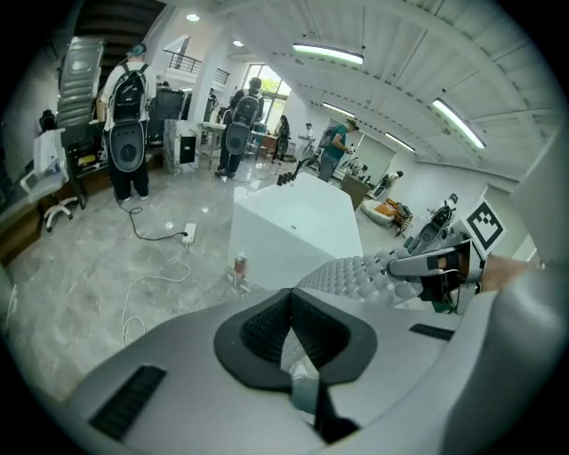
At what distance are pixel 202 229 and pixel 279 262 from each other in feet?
2.844

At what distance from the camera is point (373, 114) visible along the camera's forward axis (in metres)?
3.241

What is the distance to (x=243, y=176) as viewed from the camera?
244.4 cm

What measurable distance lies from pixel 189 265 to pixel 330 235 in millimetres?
998

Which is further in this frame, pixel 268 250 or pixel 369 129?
pixel 369 129

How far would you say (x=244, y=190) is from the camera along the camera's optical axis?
201.5 centimetres

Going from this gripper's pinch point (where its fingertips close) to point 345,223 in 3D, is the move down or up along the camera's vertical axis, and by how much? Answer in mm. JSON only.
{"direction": "up", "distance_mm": 65}

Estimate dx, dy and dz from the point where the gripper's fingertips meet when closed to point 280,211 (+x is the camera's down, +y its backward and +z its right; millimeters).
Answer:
(-133, -650, -47)

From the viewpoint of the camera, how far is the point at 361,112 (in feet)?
11.292

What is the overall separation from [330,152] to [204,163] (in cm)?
251.0

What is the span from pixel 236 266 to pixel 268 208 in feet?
1.523

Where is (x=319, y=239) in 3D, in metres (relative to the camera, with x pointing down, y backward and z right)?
(0.074, -0.669, 0.165)

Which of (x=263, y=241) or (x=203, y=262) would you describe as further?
(x=203, y=262)

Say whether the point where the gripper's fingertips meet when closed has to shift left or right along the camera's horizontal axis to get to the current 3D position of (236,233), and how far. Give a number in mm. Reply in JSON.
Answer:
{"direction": "left", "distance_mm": 313}

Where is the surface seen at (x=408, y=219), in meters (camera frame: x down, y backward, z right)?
(-0.157, -3.343, 3.784)

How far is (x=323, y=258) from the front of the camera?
622mm

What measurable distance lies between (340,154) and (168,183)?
2.846m

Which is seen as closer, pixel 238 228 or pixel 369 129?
pixel 238 228

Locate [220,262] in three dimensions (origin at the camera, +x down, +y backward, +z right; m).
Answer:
(0.296, -0.969, -0.521)

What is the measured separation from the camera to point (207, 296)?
73.8cm

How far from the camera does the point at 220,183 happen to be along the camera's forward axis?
192.6 centimetres

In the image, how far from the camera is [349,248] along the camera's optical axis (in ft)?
2.344

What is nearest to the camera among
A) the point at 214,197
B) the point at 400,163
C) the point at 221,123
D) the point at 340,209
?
the point at 340,209

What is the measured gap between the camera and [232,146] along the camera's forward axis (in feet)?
6.162

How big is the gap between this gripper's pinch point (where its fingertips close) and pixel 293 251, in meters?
0.563

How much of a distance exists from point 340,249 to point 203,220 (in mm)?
1267

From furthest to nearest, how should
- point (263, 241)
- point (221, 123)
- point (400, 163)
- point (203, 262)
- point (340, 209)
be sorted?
point (400, 163) > point (221, 123) > point (340, 209) > point (203, 262) > point (263, 241)
